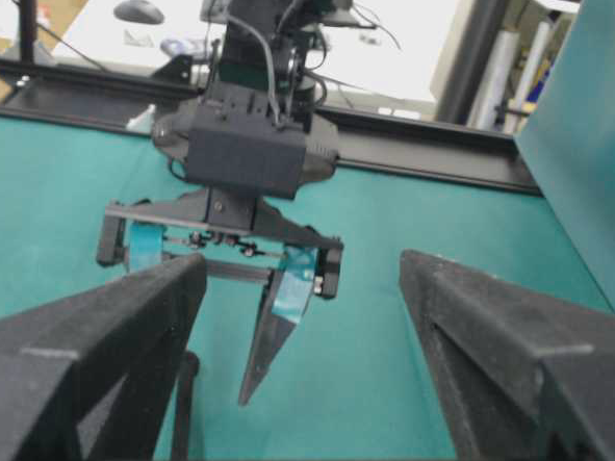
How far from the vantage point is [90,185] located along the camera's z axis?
2.220ft

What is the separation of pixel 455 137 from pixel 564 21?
1677 millimetres

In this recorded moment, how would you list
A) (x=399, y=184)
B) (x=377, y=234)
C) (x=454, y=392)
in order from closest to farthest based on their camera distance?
(x=454, y=392)
(x=377, y=234)
(x=399, y=184)

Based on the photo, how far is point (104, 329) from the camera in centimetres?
9.3

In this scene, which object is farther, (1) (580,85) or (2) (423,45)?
(2) (423,45)

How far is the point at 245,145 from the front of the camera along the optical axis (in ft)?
0.96

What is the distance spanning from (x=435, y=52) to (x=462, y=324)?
2473 mm

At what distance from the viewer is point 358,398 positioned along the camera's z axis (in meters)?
0.50

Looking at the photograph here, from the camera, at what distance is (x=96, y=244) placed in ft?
1.96

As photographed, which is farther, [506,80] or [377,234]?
[506,80]

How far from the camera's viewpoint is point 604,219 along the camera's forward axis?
0.72 metres

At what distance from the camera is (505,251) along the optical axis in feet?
2.43

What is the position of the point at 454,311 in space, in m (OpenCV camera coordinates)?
(0.025, 0.014, 0.116)

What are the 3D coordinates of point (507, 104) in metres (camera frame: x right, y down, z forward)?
(0.753, -0.475, 2.571)

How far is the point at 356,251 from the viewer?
2.220 feet

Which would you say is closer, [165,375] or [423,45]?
[165,375]

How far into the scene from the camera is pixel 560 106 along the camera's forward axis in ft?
2.89

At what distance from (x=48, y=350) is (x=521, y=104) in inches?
98.38

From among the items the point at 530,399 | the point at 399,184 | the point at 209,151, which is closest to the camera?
the point at 530,399

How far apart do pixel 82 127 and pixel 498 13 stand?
1962 mm

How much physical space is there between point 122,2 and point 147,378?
1.25 metres

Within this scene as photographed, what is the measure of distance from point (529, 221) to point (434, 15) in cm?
172.6

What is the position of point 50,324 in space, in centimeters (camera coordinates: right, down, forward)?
(-3.5, 1.3, 9.2)
